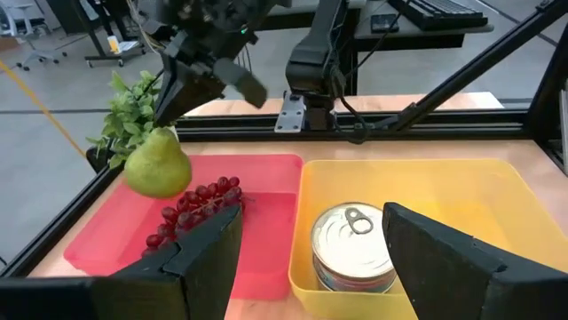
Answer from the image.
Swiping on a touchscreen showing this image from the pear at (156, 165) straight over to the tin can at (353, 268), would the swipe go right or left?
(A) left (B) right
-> B
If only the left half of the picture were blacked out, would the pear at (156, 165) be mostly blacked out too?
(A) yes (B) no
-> A
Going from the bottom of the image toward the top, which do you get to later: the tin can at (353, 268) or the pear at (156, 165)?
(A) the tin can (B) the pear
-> B
